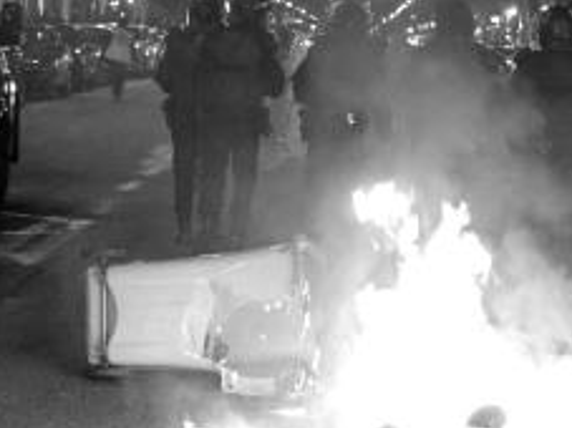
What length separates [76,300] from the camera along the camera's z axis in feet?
35.9

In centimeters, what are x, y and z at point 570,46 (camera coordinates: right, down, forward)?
(168, -99, 1094)

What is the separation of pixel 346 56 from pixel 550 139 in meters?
1.48

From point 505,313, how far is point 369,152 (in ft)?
9.06

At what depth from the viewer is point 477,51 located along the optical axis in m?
11.9

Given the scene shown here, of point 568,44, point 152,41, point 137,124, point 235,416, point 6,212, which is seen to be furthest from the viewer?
point 152,41

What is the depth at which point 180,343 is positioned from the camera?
8.07 metres

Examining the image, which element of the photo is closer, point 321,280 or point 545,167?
point 321,280

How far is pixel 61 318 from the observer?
10.3 metres

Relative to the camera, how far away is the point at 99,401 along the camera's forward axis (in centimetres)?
812

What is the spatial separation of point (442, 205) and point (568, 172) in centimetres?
177

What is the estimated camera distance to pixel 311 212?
12043mm

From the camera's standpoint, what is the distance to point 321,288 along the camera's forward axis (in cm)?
793

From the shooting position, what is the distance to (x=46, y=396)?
8.21 meters

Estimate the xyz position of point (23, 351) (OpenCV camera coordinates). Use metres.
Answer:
(-1.28, 0.67, 9.29)

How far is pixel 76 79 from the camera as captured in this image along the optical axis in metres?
43.3

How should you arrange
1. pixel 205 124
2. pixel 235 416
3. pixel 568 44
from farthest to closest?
1. pixel 205 124
2. pixel 568 44
3. pixel 235 416

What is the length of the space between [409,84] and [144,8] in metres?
53.9

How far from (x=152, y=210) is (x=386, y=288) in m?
8.61

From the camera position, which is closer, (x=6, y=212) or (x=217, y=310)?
(x=217, y=310)

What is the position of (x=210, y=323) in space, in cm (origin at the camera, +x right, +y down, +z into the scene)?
(-32, 46, 792)

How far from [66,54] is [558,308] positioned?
32.2 metres

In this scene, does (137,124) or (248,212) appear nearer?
(248,212)
